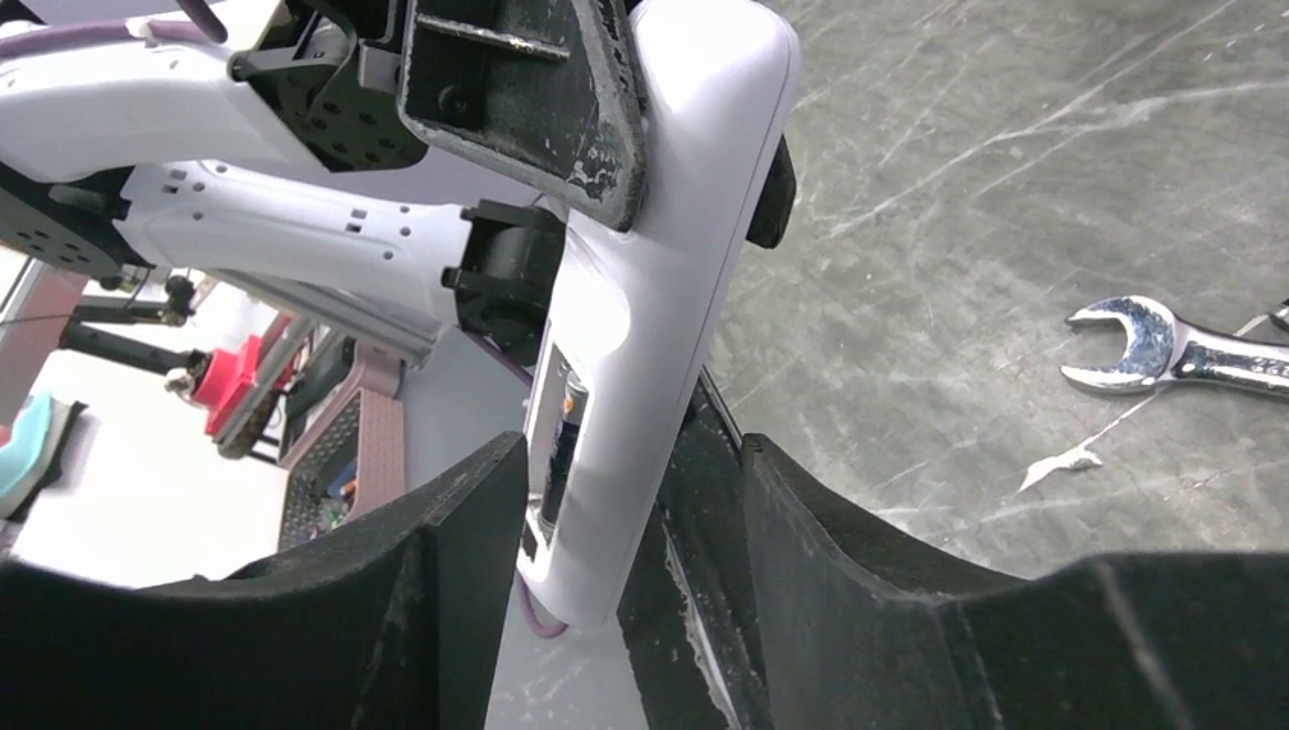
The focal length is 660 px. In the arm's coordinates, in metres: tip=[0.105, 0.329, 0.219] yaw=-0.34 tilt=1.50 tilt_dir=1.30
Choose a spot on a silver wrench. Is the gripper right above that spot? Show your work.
Silver wrench: at (1171, 344)
Where the gripper would land: (631, 444)
Error right in the picture ≈ 0.104 m
Error up in the picture ≈ 0.090 m
Picture right, in the arm's axes = (cos(yaw), sin(yaw)) = (cos(-0.34), sin(-0.34)) = (0.943, -0.333)
Picture up, in the arm's axes = (-sin(yaw), cos(yaw)) = (0.333, 0.943)
Move = error right * picture right + error up * picture up = 0.104 * (0.943, -0.333) + 0.090 * (0.333, 0.943) = (0.128, 0.050) m
Target = tip + move = (0.105, 0.329) + (0.128, 0.050) = (0.233, 0.379) m
Length of the move = sqrt(0.128^2 + 0.050^2) = 0.137 m
Lined up (within 0.02 m)? 0.137 >= 0.02, so no
